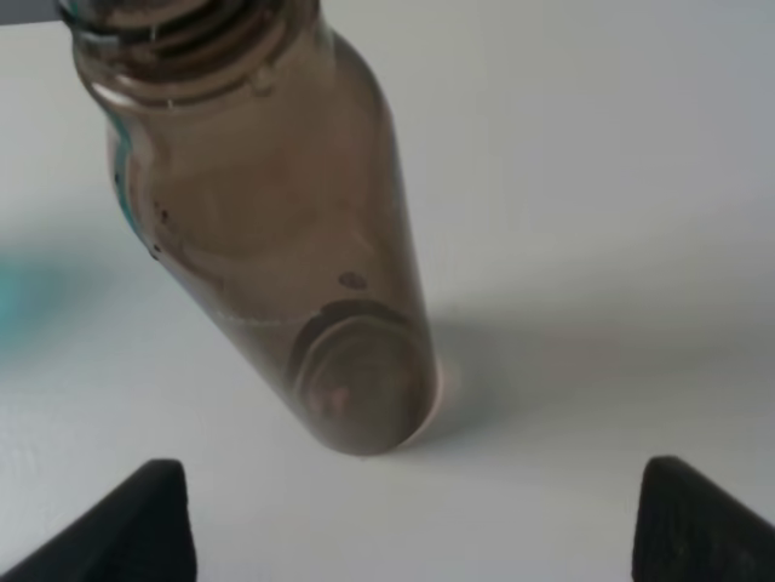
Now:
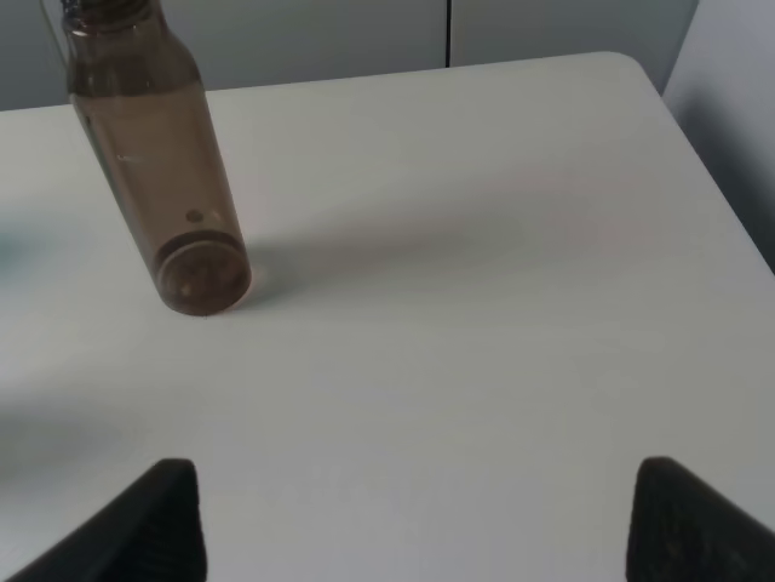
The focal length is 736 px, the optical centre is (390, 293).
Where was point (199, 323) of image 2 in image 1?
[358, 468]
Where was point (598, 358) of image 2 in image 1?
out of view
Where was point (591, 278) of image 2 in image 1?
out of view
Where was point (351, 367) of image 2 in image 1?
out of view
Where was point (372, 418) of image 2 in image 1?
out of view
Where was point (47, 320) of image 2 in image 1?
[145, 424]
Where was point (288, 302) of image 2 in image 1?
[499, 445]
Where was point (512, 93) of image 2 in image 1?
out of view
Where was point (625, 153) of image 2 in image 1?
out of view
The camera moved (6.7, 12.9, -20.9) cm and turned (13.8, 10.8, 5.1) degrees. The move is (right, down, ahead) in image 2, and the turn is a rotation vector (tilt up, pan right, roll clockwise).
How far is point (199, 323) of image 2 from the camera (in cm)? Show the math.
Match in image 1: (358, 468)
Lens distortion: small
Without the rotation = (358, 468) rotated by (-13.8, -10.8, -5.1) degrees = (232, 688)
Disparity in y = 688 - 323 = 365 px
Pixels from centre = 688 - 293 = 395 px
Depth = (focal length × move down - pixels from centre × move ahead) / disparity = (736 × 12.9 - 395 × (-20.9)) / 365 = (9494.4 - (-8255.5)) / 365 = 17749.9 / 365 = 48.6 cm
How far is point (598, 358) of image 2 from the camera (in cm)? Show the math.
Match in image 1: out of view, so can't triangulate
Depth by eye ≈ 46.3 cm
